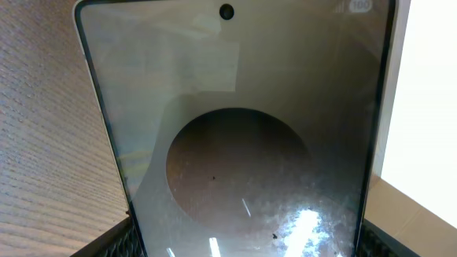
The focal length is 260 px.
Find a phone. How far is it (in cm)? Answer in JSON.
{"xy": [238, 82], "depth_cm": 7.6}
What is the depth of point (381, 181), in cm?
106.0
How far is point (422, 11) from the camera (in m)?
0.396
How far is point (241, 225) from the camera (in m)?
0.096
